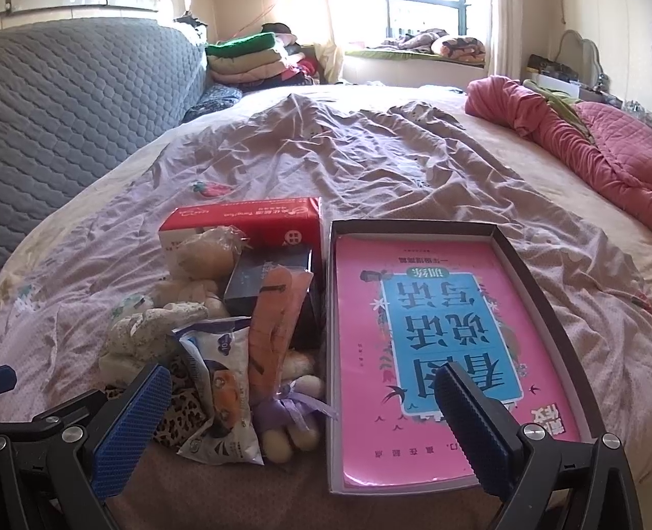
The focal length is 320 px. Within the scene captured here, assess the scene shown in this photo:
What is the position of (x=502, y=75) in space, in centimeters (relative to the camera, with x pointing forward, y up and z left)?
(226.5, 180.3, -171.0)

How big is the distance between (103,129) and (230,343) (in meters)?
0.928

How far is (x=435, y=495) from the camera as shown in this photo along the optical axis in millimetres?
174

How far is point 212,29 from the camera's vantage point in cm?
208.9

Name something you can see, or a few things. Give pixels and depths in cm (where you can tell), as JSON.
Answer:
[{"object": "printed snack bag", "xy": [222, 394], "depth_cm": 20.2}, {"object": "pink quilt", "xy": [618, 163]}, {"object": "orange carrot plush", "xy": [277, 327], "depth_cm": 21.8}, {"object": "grey quilted headboard", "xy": [29, 123]}, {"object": "open dark box", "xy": [562, 333], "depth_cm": 23.7}]

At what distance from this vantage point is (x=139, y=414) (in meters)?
0.076

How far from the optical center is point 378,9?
2632mm

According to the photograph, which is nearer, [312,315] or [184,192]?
[312,315]

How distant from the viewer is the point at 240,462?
0.184 meters

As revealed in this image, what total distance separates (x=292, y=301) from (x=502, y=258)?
287 mm

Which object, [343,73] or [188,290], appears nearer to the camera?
[188,290]

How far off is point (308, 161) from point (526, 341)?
506 mm

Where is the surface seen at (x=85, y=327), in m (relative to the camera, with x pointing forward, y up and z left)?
(0.284, -0.072, 0.278)

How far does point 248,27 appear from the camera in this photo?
215.7 centimetres

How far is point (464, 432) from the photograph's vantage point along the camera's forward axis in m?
0.079

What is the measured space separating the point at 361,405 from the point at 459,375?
0.510 ft

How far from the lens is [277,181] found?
54.6cm

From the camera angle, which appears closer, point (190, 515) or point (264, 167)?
point (190, 515)
